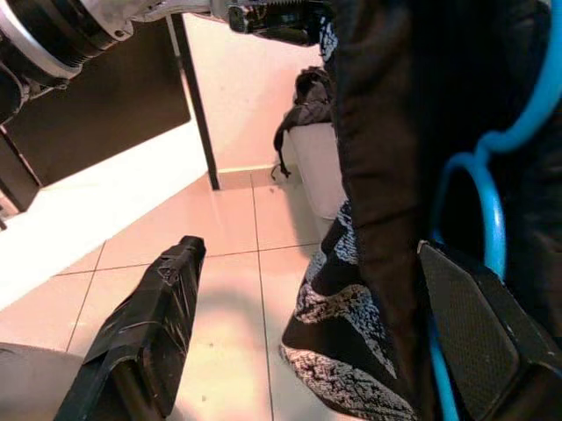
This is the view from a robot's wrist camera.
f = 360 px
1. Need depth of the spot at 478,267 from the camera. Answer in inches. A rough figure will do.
around 3 in
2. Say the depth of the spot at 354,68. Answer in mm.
around 125 mm
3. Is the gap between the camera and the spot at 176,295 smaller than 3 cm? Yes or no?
no
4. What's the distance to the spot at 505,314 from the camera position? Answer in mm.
around 71 mm
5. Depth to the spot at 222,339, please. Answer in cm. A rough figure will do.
around 90 cm
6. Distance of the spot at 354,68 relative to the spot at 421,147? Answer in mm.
around 38 mm
